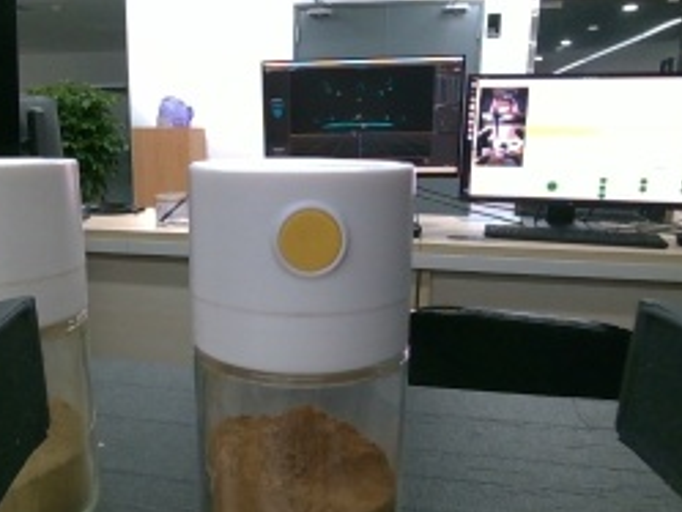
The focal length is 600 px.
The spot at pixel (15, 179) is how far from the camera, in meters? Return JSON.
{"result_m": 0.15}
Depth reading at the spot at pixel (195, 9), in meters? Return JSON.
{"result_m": 4.53}
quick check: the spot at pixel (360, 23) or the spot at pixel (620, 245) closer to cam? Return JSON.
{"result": "spot at pixel (620, 245)"}
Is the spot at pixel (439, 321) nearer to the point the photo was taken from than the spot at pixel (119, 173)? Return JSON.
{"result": true}
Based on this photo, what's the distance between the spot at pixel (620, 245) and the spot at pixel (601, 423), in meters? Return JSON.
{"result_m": 1.37}
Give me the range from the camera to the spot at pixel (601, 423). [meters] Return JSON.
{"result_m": 0.30}
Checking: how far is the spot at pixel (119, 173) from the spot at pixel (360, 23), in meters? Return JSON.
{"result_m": 2.19}
